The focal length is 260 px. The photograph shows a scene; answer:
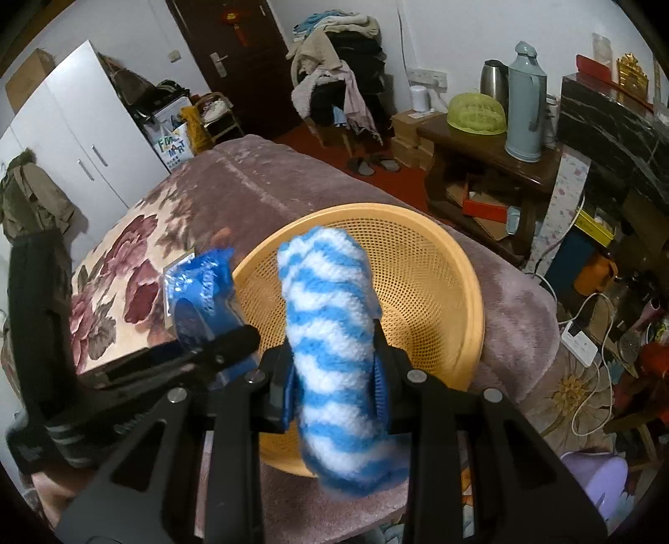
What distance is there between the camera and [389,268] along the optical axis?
305 mm

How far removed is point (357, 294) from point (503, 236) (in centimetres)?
99.0

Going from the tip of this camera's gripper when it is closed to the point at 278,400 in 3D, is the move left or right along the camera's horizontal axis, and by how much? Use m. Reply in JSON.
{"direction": "left", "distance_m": 0.017}

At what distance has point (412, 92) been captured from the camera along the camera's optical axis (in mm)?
1150

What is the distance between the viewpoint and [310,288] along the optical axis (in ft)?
0.324

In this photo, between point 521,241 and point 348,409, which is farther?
point 521,241

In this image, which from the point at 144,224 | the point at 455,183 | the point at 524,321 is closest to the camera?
the point at 524,321

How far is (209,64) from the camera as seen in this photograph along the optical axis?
4.902ft

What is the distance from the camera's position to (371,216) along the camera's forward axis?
0.285 meters

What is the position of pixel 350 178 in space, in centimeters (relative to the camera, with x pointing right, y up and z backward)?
(4.8, 21.0, -59.2)

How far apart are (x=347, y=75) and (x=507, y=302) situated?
1.363 metres

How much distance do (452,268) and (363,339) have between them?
15.2 centimetres

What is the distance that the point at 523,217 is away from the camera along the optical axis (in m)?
0.699

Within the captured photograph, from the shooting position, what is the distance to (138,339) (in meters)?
0.439

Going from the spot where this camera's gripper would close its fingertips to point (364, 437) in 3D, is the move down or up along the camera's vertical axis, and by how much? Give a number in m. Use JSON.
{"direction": "down", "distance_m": 0.020}

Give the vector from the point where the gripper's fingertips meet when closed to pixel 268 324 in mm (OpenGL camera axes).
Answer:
(-80, -37, -188)

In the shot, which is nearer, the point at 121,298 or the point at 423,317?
the point at 423,317

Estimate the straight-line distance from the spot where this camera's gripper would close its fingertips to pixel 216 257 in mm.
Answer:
91

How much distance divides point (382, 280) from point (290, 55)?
169.8 centimetres

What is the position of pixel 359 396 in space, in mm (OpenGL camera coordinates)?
(10, -44, -79)

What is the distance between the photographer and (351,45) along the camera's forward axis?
103.3 centimetres

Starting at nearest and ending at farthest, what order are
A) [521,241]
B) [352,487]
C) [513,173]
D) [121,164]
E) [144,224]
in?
[352,487] → [513,173] → [521,241] → [144,224] → [121,164]

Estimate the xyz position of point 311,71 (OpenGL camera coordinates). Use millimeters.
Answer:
(-115, 1171, -1222)

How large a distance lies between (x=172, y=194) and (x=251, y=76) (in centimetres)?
169.9

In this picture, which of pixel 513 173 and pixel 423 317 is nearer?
pixel 423 317

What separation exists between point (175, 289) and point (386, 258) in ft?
0.751

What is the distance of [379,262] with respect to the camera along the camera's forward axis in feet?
1.021
